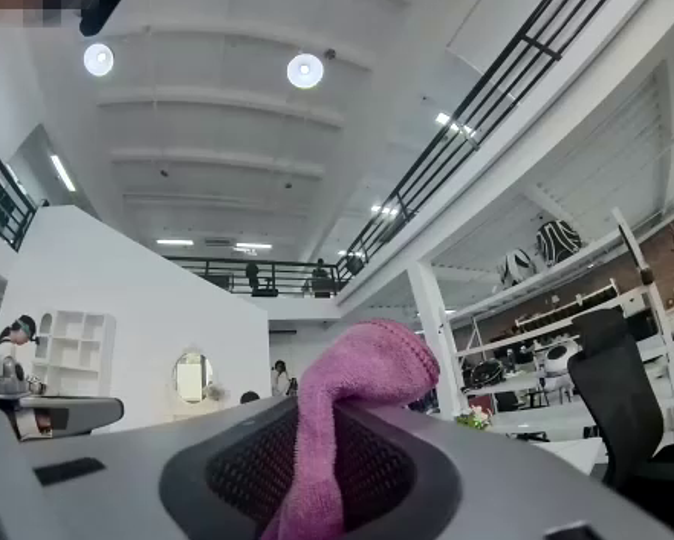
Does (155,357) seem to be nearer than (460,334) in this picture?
Yes

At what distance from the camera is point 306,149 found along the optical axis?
543.8 centimetres

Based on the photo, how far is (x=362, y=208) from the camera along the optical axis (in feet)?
23.989

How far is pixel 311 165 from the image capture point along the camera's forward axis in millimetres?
5885

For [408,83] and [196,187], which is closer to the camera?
[408,83]

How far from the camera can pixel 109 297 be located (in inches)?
74.94

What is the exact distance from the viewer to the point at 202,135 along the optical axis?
14.607ft

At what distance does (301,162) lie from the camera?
5764 millimetres

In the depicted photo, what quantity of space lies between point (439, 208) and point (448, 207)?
0.101 metres

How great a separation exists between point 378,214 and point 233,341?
3057mm

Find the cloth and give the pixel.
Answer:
(324, 476)

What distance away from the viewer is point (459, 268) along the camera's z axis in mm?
3938

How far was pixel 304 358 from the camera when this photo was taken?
5.312 metres

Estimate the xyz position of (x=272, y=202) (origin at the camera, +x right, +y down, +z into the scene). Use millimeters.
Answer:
(-1894, -2024, 6584)

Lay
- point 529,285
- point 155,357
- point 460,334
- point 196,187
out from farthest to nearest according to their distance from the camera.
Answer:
point 460,334, point 196,187, point 155,357, point 529,285

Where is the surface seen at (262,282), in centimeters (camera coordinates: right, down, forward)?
(-171.1, 27.3, 507.7)

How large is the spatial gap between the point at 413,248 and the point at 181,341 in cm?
302.8

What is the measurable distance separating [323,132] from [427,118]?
249.6 cm
